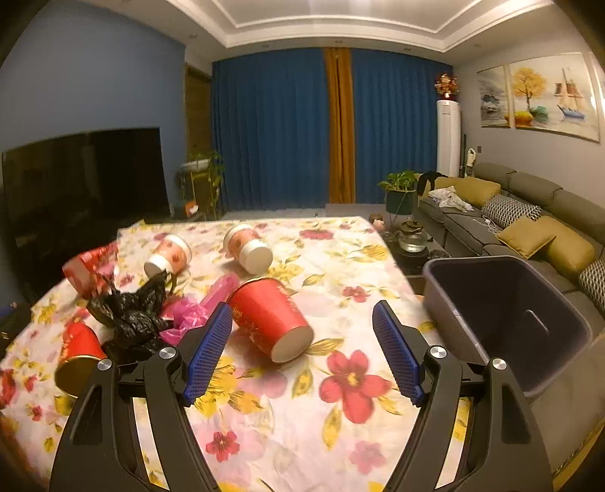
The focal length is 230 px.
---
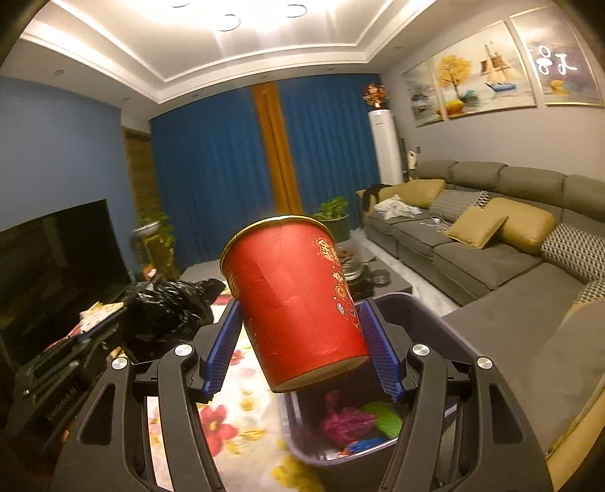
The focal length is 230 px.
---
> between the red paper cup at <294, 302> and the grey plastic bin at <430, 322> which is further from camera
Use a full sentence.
Between the red paper cup at <294, 302> and the grey plastic bin at <430, 322>, the object deeper in the scene is the grey plastic bin.
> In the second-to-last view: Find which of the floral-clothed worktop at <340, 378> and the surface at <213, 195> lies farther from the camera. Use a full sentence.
Measured from the camera, the farther of the floral-clothed worktop at <340, 378> and the surface at <213, 195> is the surface at <213, 195>.
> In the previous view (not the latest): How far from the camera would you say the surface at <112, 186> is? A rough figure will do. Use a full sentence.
In camera coordinates, the surface at <112, 186> has a depth of 4 ft.
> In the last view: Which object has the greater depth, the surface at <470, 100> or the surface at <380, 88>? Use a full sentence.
Ranking the surface at <470, 100> and the surface at <380, 88> by depth, the farther comes out as the surface at <380, 88>.
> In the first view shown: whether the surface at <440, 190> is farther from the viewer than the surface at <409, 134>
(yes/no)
no
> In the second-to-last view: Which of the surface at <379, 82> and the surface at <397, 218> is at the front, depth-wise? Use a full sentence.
Of the surface at <379, 82> and the surface at <397, 218>, nearest the camera position is the surface at <397, 218>.
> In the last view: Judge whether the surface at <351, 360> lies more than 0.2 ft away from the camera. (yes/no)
yes
